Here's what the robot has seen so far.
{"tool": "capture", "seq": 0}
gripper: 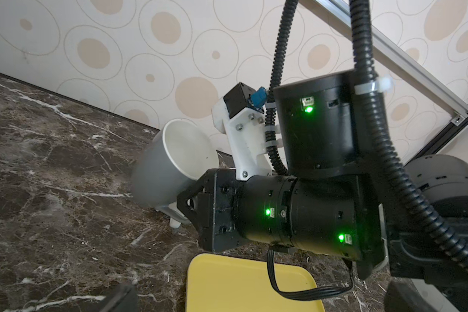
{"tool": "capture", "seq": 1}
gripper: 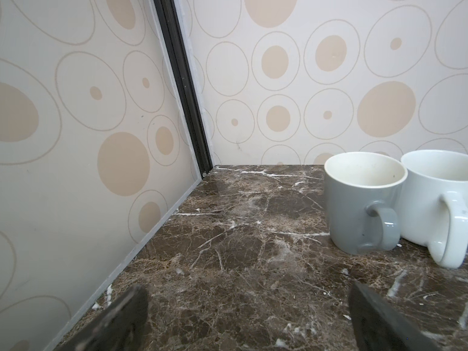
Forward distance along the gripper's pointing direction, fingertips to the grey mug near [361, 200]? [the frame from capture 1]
The remaining forward travel before the fingers are even with the grey mug near [361, 200] is 4.3in.
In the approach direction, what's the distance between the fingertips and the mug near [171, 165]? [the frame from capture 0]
The fingertips would come level with the mug near [171, 165] after a forward move of 6.8in.
